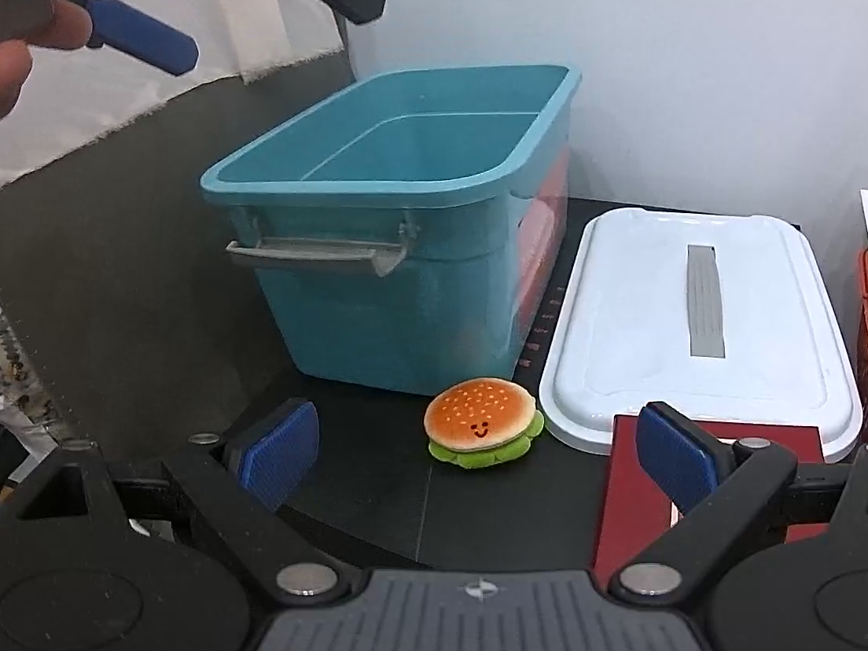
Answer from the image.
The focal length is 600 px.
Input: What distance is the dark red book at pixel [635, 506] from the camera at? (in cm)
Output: About 23.7cm.
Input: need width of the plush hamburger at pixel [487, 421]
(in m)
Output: About 0.058m.
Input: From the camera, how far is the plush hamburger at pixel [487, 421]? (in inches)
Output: About 12.0in.
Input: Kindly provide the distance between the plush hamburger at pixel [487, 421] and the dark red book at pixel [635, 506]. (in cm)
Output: About 9.5cm.
